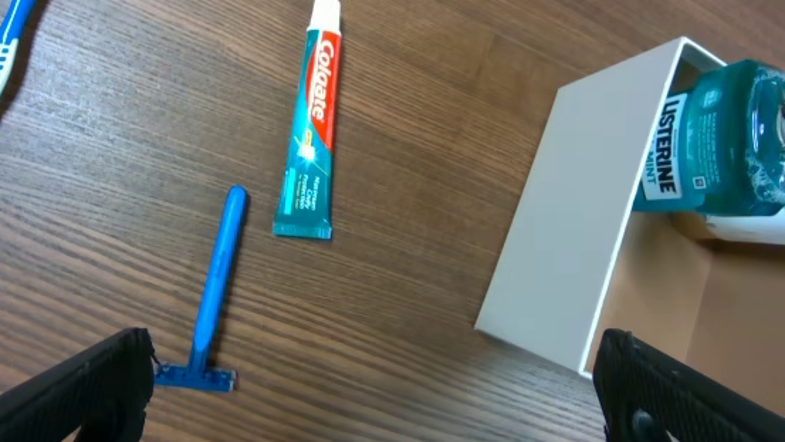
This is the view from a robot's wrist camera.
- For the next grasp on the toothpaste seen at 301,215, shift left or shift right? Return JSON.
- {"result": "left"}
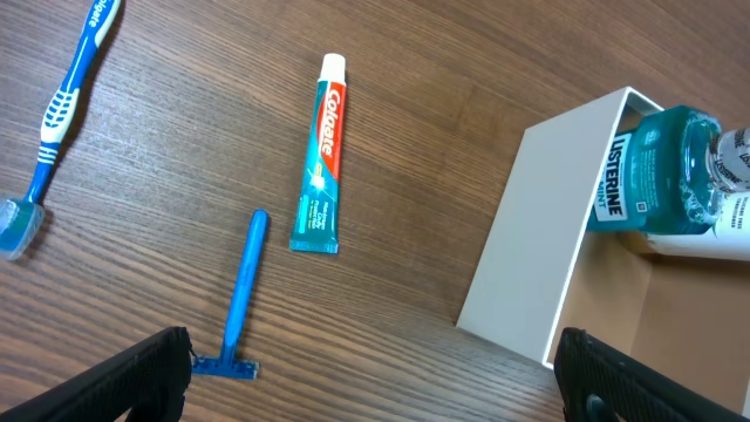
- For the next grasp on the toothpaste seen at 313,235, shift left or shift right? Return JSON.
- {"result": "left"}
